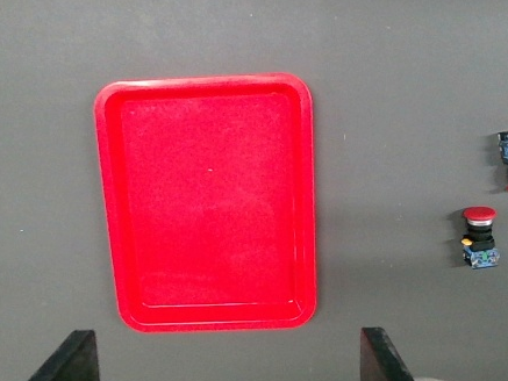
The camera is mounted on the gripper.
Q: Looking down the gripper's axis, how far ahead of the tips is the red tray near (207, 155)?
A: 42.9 centimetres.
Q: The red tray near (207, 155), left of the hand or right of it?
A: Left.
